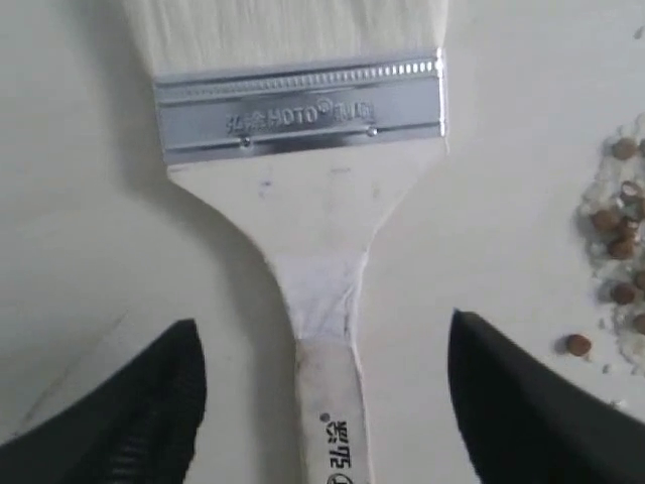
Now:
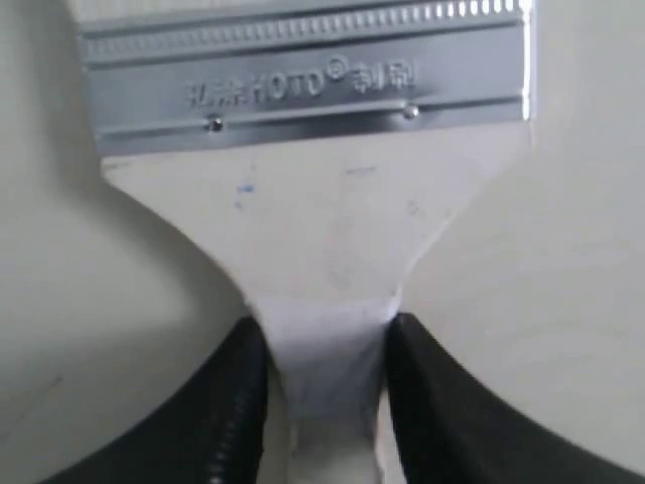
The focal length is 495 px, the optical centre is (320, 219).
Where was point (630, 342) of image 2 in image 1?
[515, 280]
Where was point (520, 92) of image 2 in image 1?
[438, 119]
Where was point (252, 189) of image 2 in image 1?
[270, 183]
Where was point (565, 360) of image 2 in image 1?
[475, 294]
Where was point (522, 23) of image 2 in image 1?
[438, 78]
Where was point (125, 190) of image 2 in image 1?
[186, 184]
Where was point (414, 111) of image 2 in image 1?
[374, 132]
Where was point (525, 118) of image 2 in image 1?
[442, 135]
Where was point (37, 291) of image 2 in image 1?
[113, 259]
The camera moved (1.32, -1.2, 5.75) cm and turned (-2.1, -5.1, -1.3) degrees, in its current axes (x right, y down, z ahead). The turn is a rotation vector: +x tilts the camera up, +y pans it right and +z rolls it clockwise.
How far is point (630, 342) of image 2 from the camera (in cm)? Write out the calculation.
Match in image 1: (515, 280)
Lens distortion: small
With the camera's turn undone = (515, 280) rotated by (2.1, 5.1, 1.3) degrees = (566, 269)
Parallax in y = 269 - 342 = -73 px
Pixels from centre = 269 - 219 = 50 px
Depth = (focal length × move down - pixels from centre × move ahead) / parallax = (495 × (-1.2) - 50 × 5.75) / (-73) = (-594 - 287.5) / (-73) = -881.5 / (-73) = 12.1 cm
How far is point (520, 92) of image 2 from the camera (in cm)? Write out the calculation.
Match in image 1: (438, 119)
Lens distortion: small
With the camera's turn undone = (438, 119) rotated by (2.1, 5.1, 1.3) degrees = (489, 100)
Parallax in x = 489 - 520 = -31 px
Pixels from centre = 489 - 320 = 169 px
Depth = (focal length × move right - pixels from centre × move ahead) / parallax = (495 × 1.32 - 169 × 5.75) / (-31) = (653.4 - 971.75) / (-31) = -318.35 / (-31) = 10.3 cm
